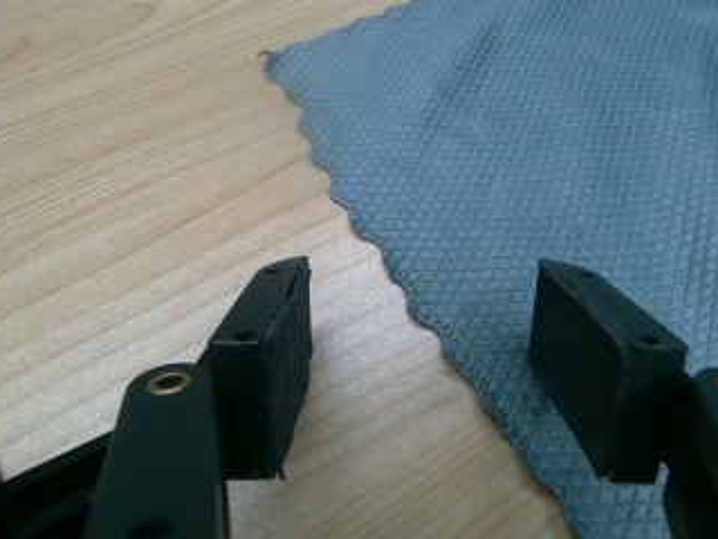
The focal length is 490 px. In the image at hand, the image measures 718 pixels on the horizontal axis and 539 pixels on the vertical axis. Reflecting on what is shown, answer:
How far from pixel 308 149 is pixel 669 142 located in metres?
0.11

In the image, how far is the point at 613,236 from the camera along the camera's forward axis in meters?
0.12

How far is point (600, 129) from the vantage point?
14.4 cm

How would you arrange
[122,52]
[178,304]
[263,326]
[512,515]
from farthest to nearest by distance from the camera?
1. [122,52]
2. [178,304]
3. [512,515]
4. [263,326]

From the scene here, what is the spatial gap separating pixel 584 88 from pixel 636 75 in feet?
0.06

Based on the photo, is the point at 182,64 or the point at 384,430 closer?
the point at 384,430

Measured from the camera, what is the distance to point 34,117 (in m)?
0.15

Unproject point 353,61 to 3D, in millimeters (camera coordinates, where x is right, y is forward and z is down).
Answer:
(-2, 162, -69)

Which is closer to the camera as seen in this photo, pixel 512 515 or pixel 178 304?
pixel 512 515

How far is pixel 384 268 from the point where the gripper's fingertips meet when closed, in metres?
0.01

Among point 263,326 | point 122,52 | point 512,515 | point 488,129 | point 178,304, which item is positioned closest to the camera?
point 263,326

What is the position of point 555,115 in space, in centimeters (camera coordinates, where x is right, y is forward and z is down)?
(6.0, 14.7, -4.7)

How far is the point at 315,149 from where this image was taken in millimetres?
141

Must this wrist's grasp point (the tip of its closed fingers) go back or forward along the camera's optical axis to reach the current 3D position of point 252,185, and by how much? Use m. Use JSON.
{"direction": "forward", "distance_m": 0.022}

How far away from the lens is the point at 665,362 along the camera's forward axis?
6.4 centimetres

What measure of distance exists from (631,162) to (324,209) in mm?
89

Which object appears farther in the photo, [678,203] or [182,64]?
[182,64]

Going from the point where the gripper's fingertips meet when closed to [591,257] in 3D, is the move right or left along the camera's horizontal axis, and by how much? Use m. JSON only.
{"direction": "right", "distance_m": 0.045}

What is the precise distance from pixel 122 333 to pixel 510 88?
0.434 ft

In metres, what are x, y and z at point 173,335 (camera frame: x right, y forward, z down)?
(-0.042, 0.112, 0.015)

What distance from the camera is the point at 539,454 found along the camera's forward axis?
0.10 meters

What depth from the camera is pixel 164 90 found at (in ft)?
0.51

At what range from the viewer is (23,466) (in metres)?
0.10

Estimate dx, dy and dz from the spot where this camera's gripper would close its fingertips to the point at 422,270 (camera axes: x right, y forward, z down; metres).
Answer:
(0.002, 0.007, -0.007)

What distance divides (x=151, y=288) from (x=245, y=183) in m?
0.04

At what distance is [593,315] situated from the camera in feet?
0.24

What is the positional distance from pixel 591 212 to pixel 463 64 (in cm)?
6.8
